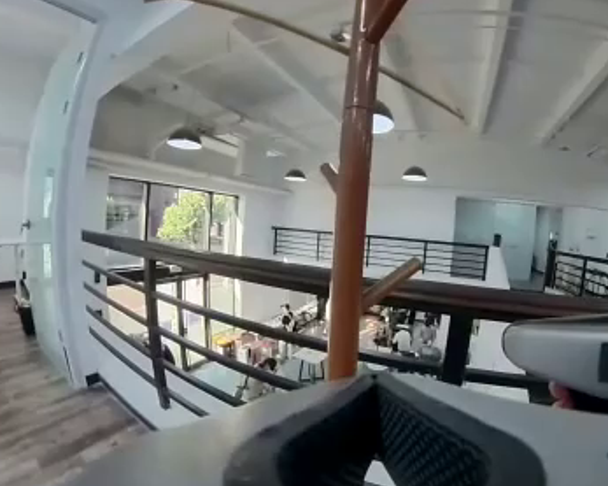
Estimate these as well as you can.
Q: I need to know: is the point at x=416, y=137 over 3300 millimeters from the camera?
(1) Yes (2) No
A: 1
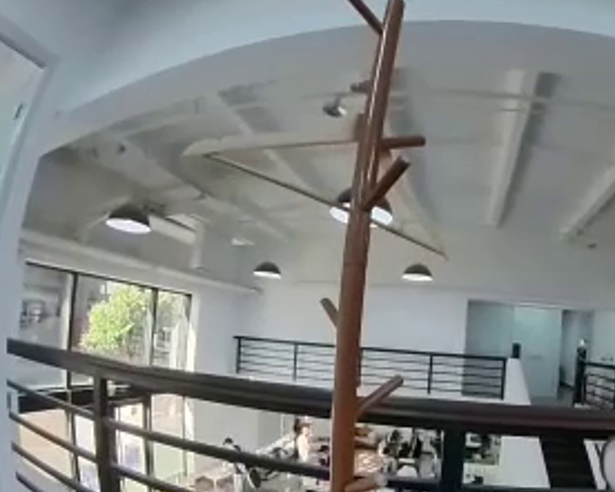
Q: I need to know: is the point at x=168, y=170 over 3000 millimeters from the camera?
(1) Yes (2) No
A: 1
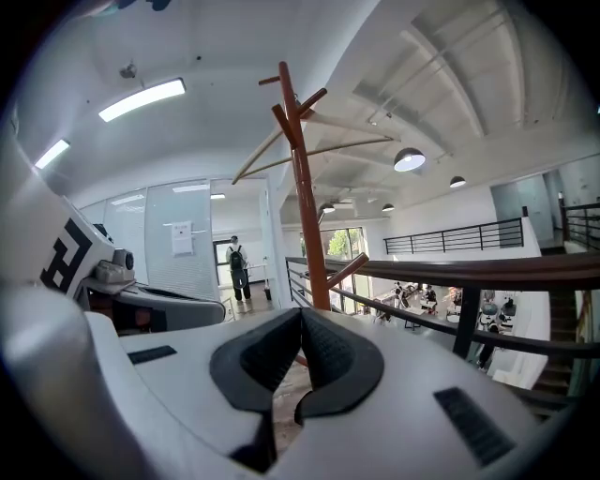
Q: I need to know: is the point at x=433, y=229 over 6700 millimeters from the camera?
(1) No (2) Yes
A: 1
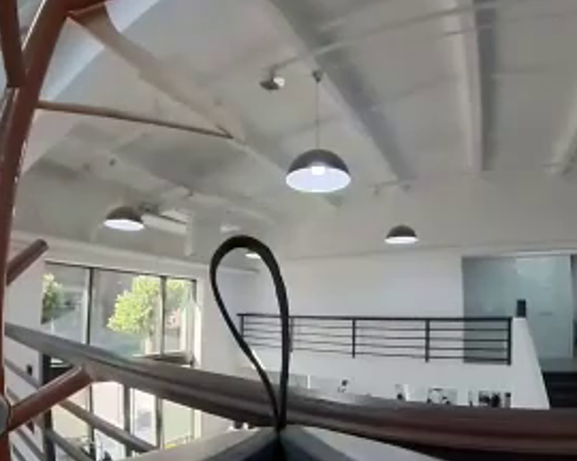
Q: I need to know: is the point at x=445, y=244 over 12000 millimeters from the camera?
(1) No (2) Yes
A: 1
